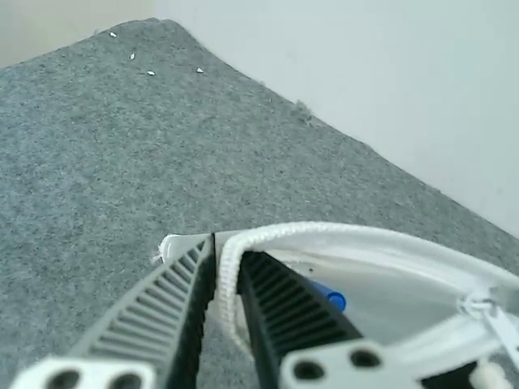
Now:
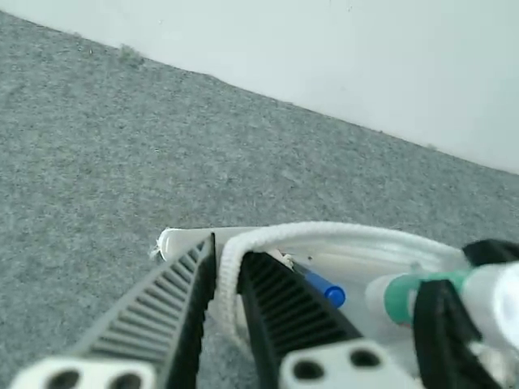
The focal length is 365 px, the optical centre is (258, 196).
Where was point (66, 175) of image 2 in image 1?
[230, 200]
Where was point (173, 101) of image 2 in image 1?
[328, 160]
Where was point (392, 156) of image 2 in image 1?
out of view
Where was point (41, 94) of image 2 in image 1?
[225, 127]
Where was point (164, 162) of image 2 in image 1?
[311, 213]
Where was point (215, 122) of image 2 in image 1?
[362, 189]
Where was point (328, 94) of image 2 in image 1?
[482, 193]
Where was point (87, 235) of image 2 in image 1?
hidden
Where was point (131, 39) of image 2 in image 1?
[307, 98]
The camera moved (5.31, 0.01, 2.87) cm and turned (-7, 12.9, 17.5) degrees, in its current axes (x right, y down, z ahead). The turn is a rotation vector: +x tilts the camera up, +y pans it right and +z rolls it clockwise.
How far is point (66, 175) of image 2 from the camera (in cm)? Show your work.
Same point in image 1: (230, 200)
Lens distortion: small
Without the rotation = (230, 200) rotated by (7, -12.9, -17.5) degrees = (141, 177)
Disparity in x = 141 - 66 = 75 px
Pixels from centre = 141 - 258 = -117 px
Depth = (focal length · move right - pixels from centre · move ahead) / disparity = (365 · 5.31 - (-117) · 2.87) / 75 = (1938.15 - (-335.79)) / 75 = 2273.94 / 75 = 30.3 cm
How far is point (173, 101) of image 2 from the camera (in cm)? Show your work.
Same point in image 1: (328, 160)
Lens distortion: small
Without the rotation = (328, 160) rotated by (7, -12.9, -17.5) degrees = (226, 108)
Disparity in x = 226 - 173 = 53 px
Pixels from centre = 226 - 258 = -32 px
Depth = (focal length · move right - pixels from centre · move ahead) / disparity = (365 · 5.31 - (-32) · 2.87) / 53 = (1938.15 - (-91.84)) / 53 = 2029.99 / 53 = 38.3 cm
